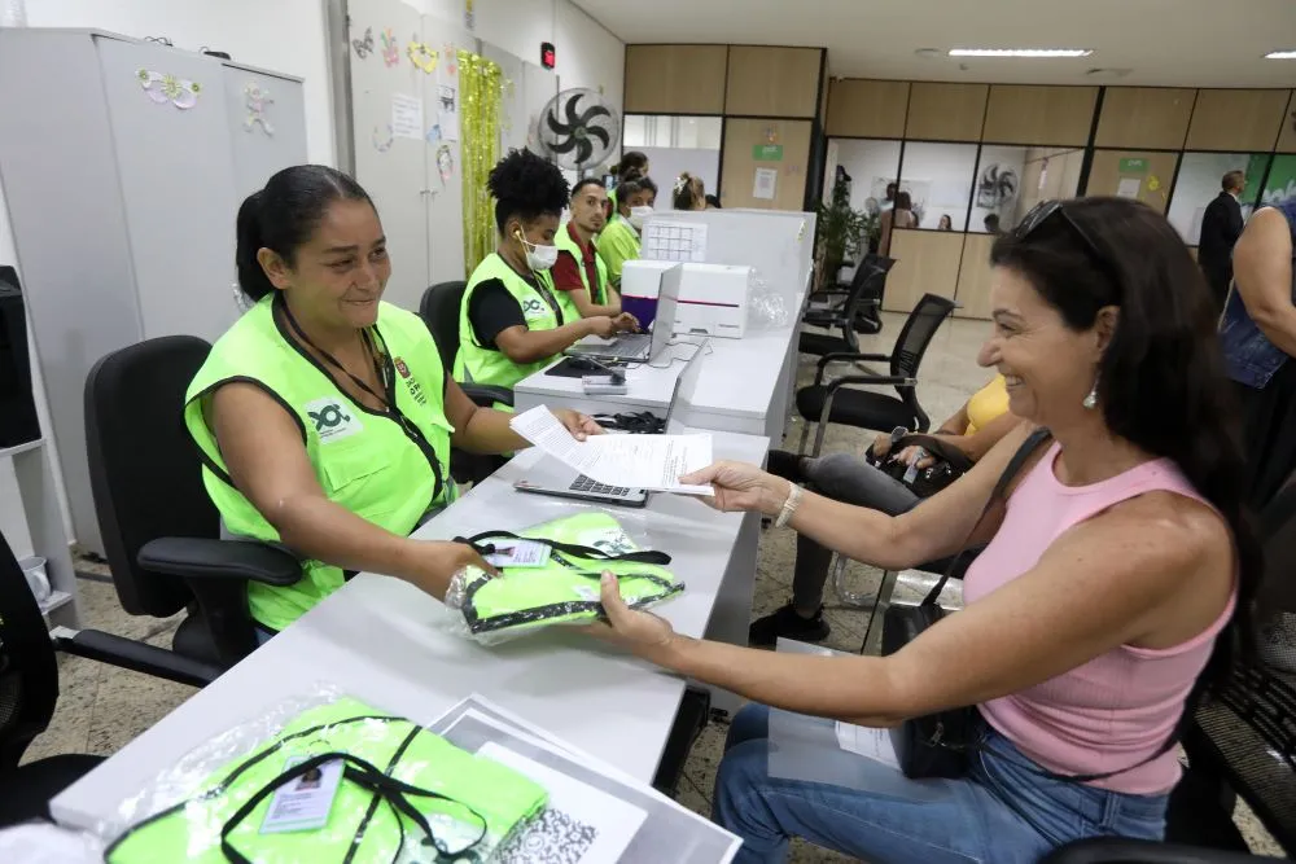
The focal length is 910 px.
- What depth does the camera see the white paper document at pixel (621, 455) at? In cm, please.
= 139.6
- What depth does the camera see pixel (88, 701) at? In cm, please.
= 182.0
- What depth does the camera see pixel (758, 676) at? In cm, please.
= 96.5
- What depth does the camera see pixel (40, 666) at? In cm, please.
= 110.5
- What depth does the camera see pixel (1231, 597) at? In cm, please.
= 89.9
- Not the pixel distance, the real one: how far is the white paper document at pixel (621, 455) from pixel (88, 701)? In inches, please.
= 49.5
